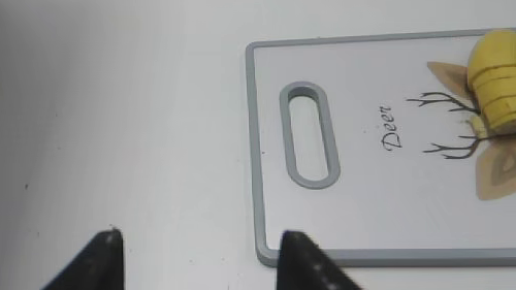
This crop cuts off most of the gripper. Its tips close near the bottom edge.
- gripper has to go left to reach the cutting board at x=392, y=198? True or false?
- False.
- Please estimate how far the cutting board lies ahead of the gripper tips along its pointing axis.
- 22.7 cm ahead.
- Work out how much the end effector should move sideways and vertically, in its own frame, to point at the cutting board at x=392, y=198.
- The gripper should go 14.3 cm right and 10.0 cm down.
